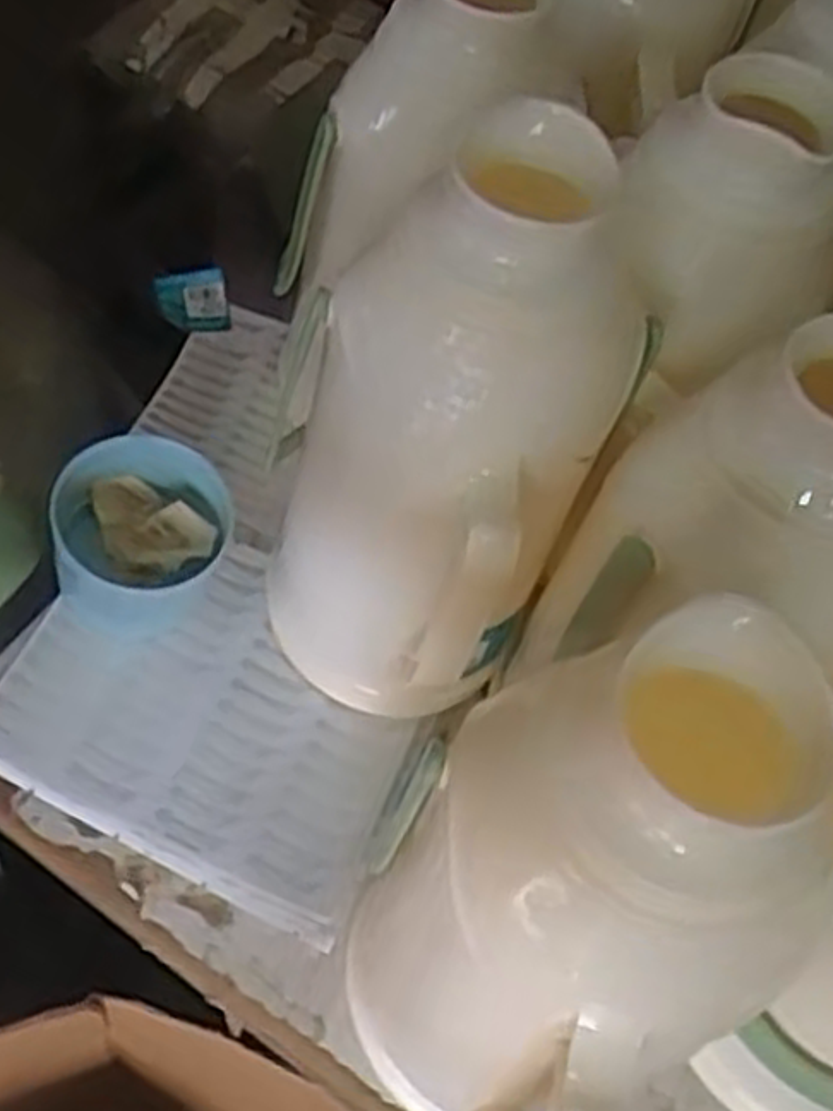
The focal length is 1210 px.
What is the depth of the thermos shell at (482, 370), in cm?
62.6
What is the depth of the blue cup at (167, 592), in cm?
72.9
